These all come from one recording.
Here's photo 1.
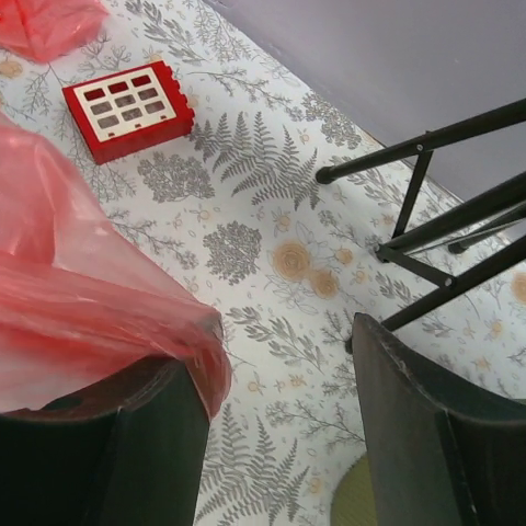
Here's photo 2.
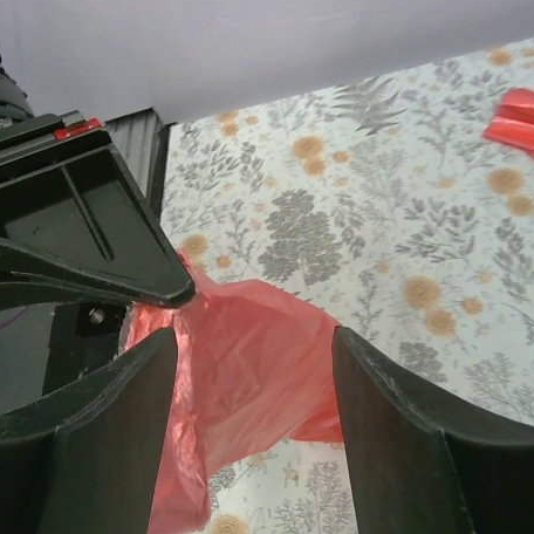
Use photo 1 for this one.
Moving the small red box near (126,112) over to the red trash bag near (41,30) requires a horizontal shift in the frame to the left.
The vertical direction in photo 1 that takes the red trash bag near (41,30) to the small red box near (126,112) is down.
